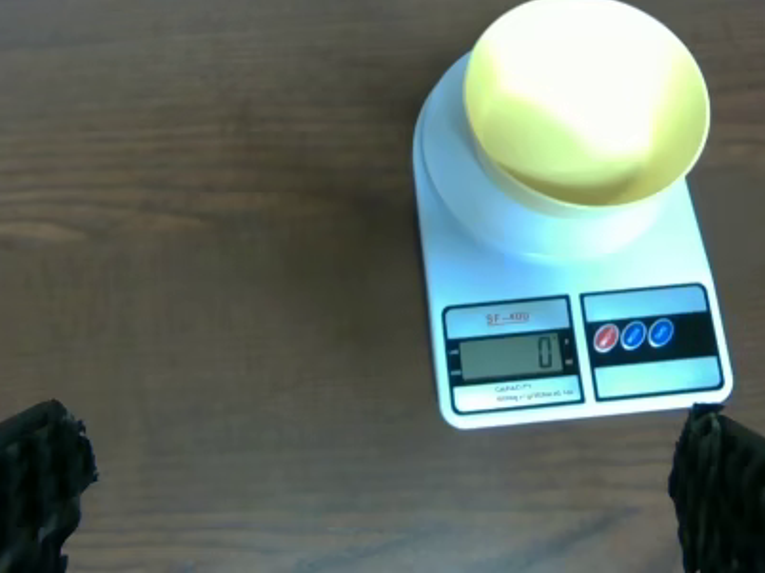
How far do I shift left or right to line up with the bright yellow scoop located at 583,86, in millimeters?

107 millimeters to the right

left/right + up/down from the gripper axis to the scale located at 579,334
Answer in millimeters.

100 millimeters to the right / 118 millimeters down

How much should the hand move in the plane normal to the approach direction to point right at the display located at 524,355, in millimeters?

71 millimeters to the right / 127 millimeters down

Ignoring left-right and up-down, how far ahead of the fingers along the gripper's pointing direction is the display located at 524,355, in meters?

0.188 meters

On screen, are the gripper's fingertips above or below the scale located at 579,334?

below

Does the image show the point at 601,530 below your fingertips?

yes

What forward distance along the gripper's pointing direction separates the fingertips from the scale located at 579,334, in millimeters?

195 millimeters

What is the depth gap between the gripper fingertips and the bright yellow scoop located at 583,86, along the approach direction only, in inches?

10.6 inches

